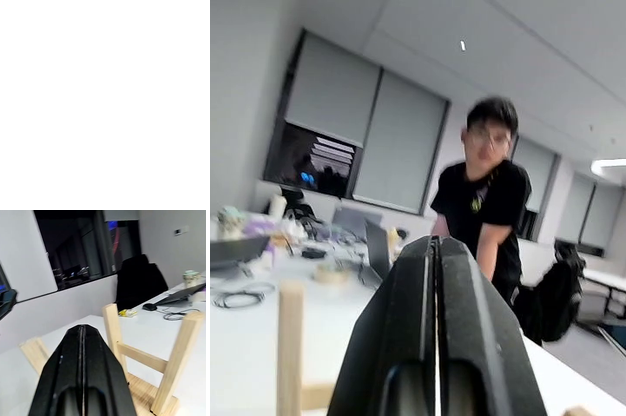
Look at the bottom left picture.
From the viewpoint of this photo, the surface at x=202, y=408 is 11 inches away.
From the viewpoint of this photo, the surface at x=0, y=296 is 6 inches away.
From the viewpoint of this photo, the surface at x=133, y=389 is 13 inches away.
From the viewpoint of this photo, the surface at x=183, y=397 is 12 inches away.
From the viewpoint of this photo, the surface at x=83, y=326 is 4 inches away.
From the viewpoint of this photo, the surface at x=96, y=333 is 3 inches away.
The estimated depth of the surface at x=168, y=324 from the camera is 27 inches.
